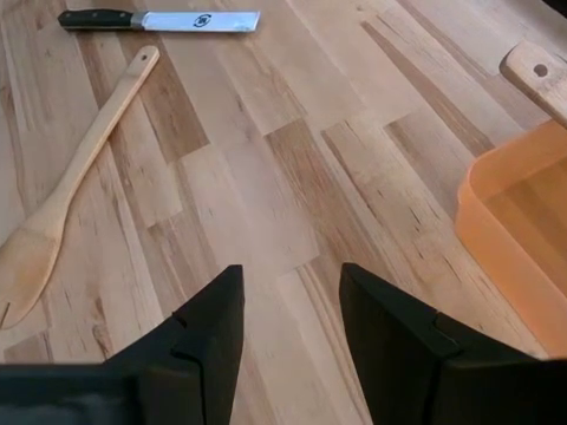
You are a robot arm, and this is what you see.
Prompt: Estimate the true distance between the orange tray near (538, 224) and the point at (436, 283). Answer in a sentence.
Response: From the orange tray near (538, 224) to the point at (436, 283) it is 8.2cm.

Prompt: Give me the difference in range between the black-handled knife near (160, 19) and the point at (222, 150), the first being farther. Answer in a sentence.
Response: Along the optical axis, the black-handled knife near (160, 19) is offset behind the point at (222, 150) by 6.9cm.

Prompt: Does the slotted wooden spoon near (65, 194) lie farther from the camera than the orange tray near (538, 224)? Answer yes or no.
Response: yes

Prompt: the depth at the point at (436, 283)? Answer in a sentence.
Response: From the viewpoint of this photo, the point at (436, 283) is 26.7cm away.

